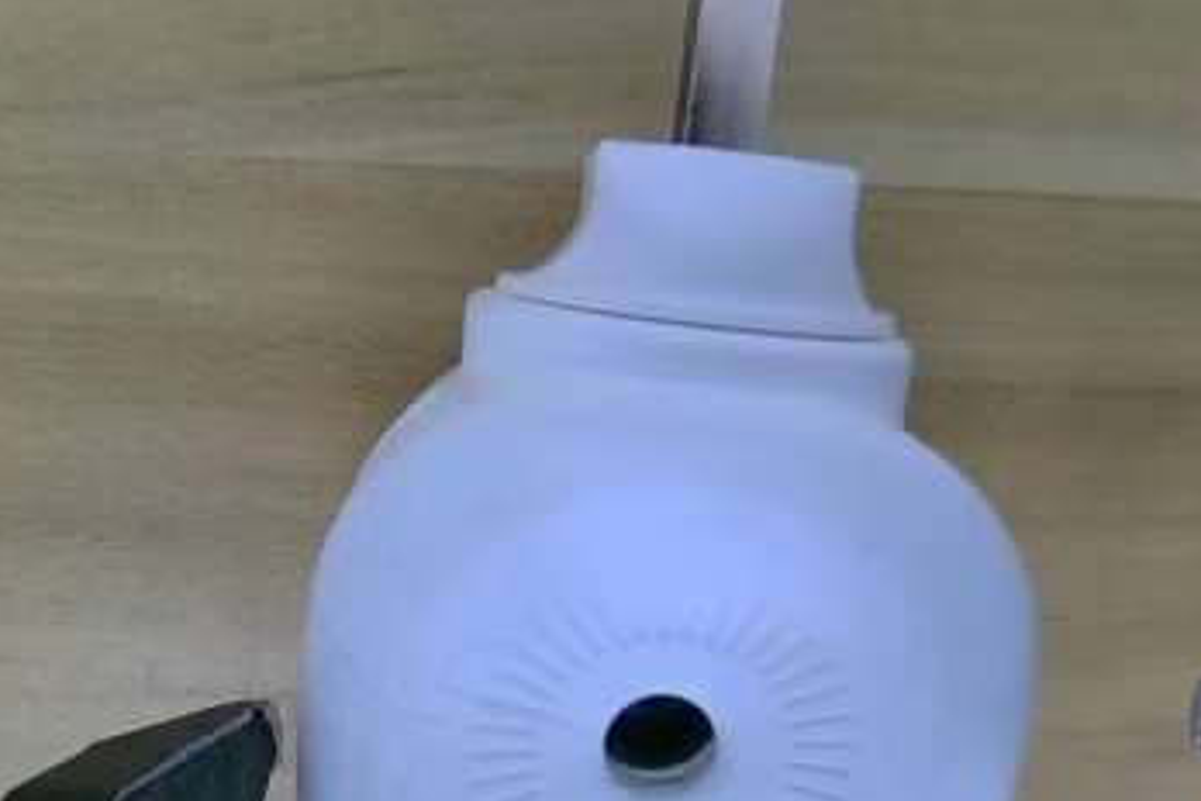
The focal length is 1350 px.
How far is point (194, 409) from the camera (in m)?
0.123
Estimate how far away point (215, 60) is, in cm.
11.4
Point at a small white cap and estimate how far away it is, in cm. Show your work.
Location: (691, 236)
Endpoints: (695, 322), (714, 150)
Size in pixels = sqrt((714 - 695)^2 + (322 - 150)^2) = 173 px
True size ≈ 1.2 cm
Distance from the camera = focal length * true size / size in pixels = 1350 * 1.2 / 173 = 9.4 cm
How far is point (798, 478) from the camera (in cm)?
8.9
